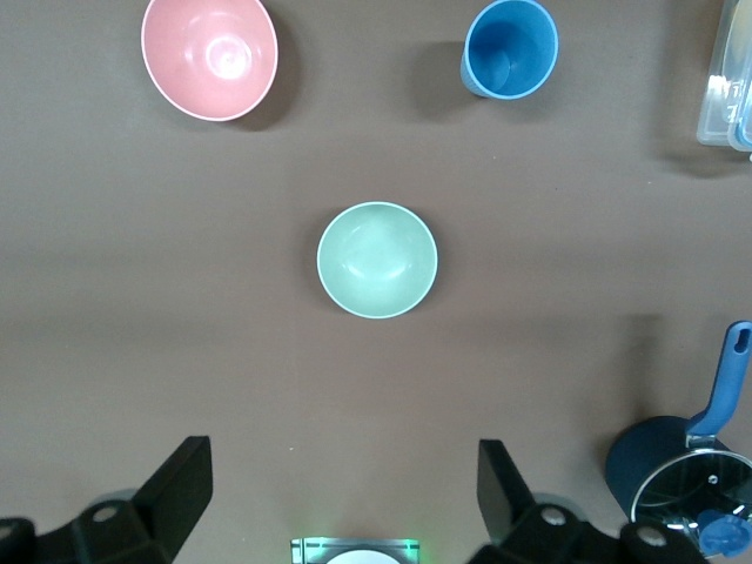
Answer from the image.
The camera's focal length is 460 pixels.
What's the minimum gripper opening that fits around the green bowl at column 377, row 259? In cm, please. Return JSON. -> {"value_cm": 13.7}
